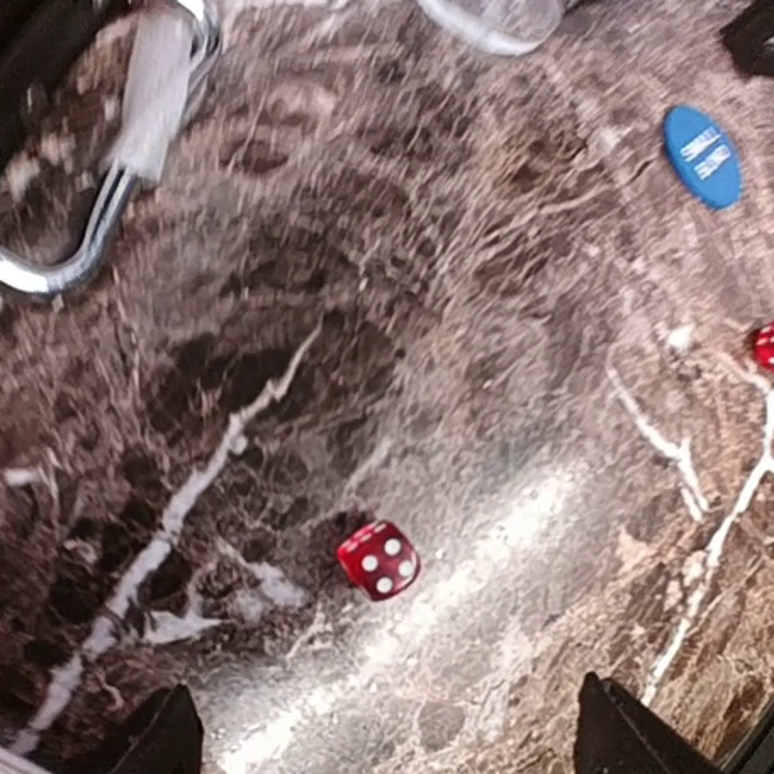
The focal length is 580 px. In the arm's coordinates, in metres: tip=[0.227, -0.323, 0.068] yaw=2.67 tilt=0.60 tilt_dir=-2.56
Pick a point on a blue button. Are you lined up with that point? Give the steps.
Blue button: at (700, 148)
Spot straight below the gripper: (316, 631)
Error right in the picture ≈ 0.163 m
Error up in the picture ≈ 0.173 m
Picture right, in the arm's axes = (cos(yaw), sin(yaw)) = (cos(2.67), sin(2.67)) = (-0.891, 0.454)
Picture up, in the arm's axes = (-sin(yaw), cos(yaw)) = (-0.454, -0.891)
Move = error right × picture right + error up × picture up = 0.163 × (-0.891, 0.454) + 0.173 × (-0.454, -0.891) = (-0.224, -0.080) m
Goal = tip + move = (0.227, -0.323) + (-0.224, -0.080) = (0.003, -0.403) m
Length of the move = √((-0.224)² + (-0.080)²) = 0.238 m
Lined up (within 0.02 m)? 0.238 ≥ 0.02, so no
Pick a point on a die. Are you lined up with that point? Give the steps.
Die: at (379, 559)
Spot straight below the gripper: (316, 631)
Error right in the picture ≈ 0.012 m
Error up in the picture ≈ 0.022 m
Picture right, in the arm's axes = (cos(yaw), sin(yaw)) = (cos(2.67), sin(2.67)) = (-0.891, 0.454)
Picture up, in the arm's axes = (-sin(yaw), cos(yaw)) = (-0.454, -0.891)
Move = error right × picture right + error up × picture up = 0.012 × (-0.891, 0.454) + 0.022 × (-0.454, -0.891) = (-0.021, -0.014) m
Goal = tip + move = (0.227, -0.323) + (-0.021, -0.014) = (0.206, -0.337) m
Length of the move = √((-0.021)² + (-0.014)²) = 0.025 m
Lined up (within 0.02 m)? 0.025 ≥ 0.02, so no
